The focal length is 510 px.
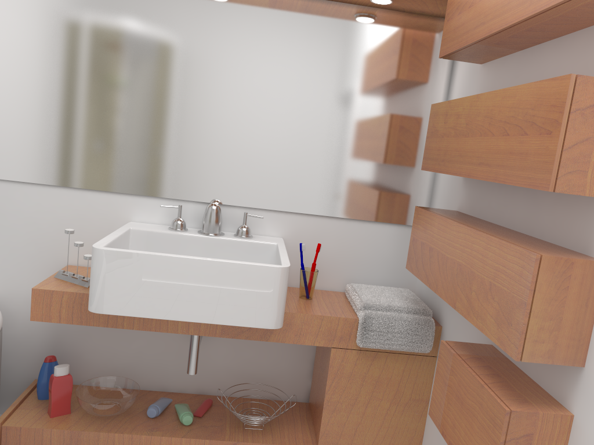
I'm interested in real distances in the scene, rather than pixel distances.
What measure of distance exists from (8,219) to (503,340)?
76.9 inches

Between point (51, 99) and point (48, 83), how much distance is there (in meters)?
0.06

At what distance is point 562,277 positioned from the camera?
112 centimetres

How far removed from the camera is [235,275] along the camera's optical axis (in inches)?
66.9

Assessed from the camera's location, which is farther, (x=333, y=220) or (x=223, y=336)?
(x=333, y=220)

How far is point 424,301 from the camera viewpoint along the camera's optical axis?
2203 mm

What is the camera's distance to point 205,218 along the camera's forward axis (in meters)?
2.10

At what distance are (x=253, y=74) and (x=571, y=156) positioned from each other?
1.37 meters

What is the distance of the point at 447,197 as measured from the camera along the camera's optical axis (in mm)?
2077

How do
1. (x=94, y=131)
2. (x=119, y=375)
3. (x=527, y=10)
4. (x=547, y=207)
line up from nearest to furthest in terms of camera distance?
(x=527, y=10) < (x=547, y=207) < (x=94, y=131) < (x=119, y=375)

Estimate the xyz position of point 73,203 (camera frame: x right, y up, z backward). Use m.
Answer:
(-0.94, 0.08, -2.16)

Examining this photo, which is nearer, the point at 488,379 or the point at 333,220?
the point at 488,379

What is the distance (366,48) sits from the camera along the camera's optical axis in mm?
2143

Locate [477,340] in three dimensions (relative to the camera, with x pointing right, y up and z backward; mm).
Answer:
(591, -389, -1688)

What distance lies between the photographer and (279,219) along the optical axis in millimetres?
2235

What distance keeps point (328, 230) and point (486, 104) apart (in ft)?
3.22

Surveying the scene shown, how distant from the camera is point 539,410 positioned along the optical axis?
1.18 meters

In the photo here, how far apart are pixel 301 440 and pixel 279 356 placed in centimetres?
40

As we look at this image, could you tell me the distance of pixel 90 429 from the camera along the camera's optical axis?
1.96 m

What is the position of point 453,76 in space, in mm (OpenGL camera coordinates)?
(658, 614, -2156)

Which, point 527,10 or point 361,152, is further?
point 361,152

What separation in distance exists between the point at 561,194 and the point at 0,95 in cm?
205

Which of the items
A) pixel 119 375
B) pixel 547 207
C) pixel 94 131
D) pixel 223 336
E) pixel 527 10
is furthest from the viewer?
pixel 119 375
